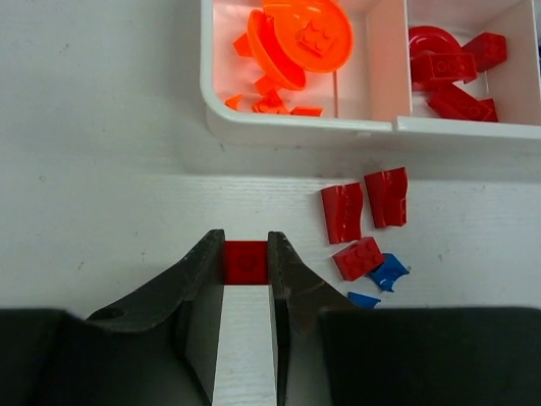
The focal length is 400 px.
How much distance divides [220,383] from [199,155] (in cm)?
11.7

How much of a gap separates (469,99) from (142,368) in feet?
0.804

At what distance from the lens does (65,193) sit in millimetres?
191

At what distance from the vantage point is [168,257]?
201mm

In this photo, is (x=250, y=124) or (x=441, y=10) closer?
(x=250, y=124)

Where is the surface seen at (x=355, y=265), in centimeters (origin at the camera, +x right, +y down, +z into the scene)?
(4.6, 3.4, 22.0)

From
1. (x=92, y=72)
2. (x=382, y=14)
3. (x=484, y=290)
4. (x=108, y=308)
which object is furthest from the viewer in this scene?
(x=484, y=290)

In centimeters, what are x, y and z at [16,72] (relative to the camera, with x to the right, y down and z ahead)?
(-12.3, -6.3, 19.0)

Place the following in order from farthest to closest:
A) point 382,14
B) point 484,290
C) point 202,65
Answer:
point 484,290 → point 382,14 → point 202,65

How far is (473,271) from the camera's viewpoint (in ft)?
0.821

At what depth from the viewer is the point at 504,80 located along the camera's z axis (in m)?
0.244

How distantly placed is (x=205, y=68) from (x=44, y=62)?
9.7cm

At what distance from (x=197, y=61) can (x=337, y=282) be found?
144 millimetres

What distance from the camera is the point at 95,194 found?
0.638 ft

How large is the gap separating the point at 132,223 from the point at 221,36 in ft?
0.366

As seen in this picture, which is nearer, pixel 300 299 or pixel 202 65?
pixel 300 299

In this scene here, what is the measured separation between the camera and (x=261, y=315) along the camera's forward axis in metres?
0.211

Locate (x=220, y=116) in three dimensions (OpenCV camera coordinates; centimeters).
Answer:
(-1.9, -3.3, 15.4)

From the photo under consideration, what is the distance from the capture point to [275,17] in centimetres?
20.5

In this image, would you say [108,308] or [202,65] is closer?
[108,308]

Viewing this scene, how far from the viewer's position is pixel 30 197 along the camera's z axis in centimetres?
18.7

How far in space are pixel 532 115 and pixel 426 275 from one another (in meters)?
0.111

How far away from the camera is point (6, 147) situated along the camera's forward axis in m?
0.186
